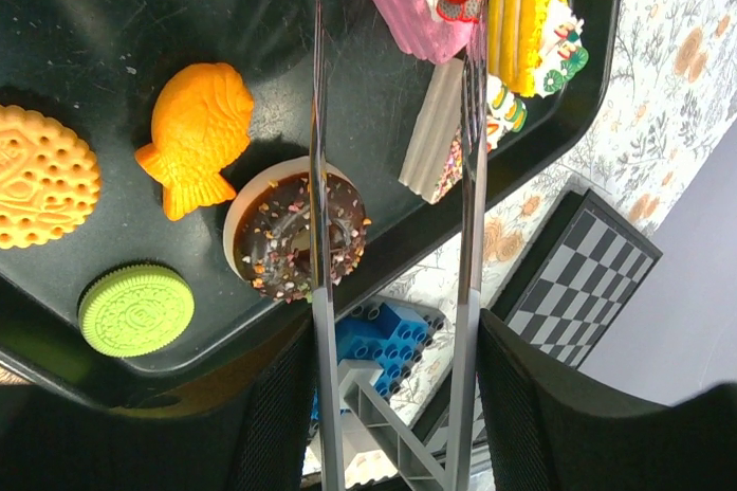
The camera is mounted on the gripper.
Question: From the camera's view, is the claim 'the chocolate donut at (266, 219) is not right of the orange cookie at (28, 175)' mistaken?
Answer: yes

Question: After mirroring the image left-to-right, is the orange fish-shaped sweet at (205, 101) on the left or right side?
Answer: right

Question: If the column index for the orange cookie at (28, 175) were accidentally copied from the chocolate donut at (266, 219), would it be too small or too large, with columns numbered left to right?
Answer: too large

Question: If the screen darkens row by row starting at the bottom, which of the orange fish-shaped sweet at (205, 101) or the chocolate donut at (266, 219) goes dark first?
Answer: the chocolate donut

